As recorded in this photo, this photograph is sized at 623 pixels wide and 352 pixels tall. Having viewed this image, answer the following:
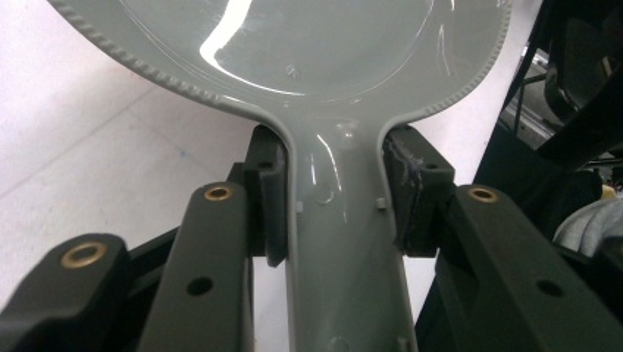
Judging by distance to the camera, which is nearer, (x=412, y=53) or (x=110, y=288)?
(x=110, y=288)

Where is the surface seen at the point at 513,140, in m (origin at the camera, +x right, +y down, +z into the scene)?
(0.257, -0.046, 0.404)

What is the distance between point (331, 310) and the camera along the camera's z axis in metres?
0.081

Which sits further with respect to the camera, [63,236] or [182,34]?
[63,236]

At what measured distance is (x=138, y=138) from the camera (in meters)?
0.171

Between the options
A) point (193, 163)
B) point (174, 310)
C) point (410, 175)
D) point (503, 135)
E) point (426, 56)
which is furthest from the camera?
point (503, 135)

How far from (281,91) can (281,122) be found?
0.022 metres

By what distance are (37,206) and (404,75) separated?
0.171 m

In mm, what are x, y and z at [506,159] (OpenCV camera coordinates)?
(230, -20, 374)

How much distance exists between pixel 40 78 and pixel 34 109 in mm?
20

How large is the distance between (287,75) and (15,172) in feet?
0.456

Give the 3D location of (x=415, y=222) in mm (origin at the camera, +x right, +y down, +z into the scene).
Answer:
(27, 12, 83)

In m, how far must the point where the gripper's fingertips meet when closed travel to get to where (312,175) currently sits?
0.017

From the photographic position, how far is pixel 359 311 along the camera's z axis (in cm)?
8.1

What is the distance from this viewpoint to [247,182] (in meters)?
0.080

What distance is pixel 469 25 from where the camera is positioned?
130mm

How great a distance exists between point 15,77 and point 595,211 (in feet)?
1.515

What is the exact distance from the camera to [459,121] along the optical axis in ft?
0.796

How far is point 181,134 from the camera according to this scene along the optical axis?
0.179 metres

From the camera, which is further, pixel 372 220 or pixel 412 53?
pixel 412 53

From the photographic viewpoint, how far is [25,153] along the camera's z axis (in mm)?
153

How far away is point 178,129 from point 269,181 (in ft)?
0.402

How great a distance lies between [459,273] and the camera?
0.241 feet

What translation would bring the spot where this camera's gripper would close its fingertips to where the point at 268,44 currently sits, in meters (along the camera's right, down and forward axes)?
(-0.020, -0.041, 0.003)

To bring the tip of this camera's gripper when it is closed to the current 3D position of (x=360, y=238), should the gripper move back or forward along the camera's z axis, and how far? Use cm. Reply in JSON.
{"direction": "back", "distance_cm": 2.0}

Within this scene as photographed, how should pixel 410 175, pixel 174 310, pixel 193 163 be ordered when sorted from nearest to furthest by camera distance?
pixel 174 310, pixel 410 175, pixel 193 163

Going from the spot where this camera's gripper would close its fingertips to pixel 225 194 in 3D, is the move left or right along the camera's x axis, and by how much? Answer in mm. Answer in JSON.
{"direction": "left", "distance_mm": 26}
